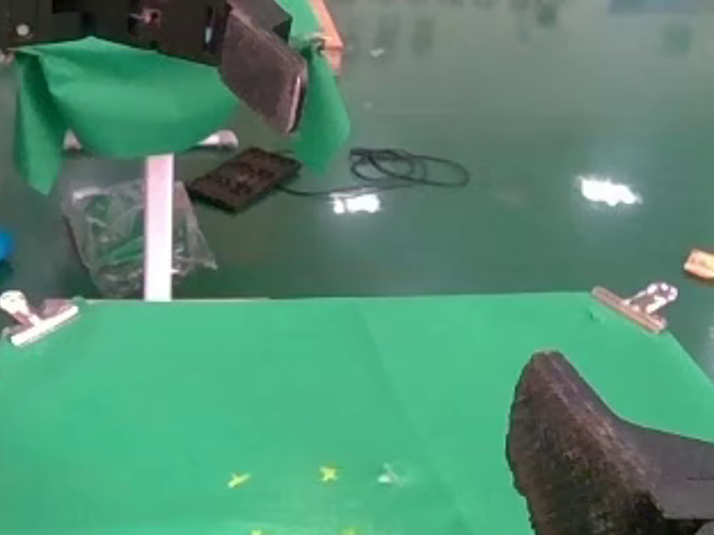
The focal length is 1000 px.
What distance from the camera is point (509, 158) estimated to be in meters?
2.654

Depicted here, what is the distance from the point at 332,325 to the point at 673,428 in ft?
0.948

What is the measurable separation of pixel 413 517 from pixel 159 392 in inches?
8.88

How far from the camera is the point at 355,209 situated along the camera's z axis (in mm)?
2371

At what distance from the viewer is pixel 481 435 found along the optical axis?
0.834 meters

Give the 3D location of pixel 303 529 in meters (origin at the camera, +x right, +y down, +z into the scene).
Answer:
(-0.039, 0.186, 0.713)

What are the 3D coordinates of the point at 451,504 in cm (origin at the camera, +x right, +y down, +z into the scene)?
(6.6, 17.4, 76.0)

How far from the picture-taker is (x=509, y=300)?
1014mm

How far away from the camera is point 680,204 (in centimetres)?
252.9

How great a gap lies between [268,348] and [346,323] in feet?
0.282

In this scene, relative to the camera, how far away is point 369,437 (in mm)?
809

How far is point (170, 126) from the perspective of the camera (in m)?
1.604

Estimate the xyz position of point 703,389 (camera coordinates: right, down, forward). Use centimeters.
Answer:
(28.7, 10.6, 93.8)

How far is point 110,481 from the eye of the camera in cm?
71.3

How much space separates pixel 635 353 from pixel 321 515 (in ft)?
1.235

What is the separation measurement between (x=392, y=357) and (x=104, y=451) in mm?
282

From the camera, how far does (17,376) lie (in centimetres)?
78.7
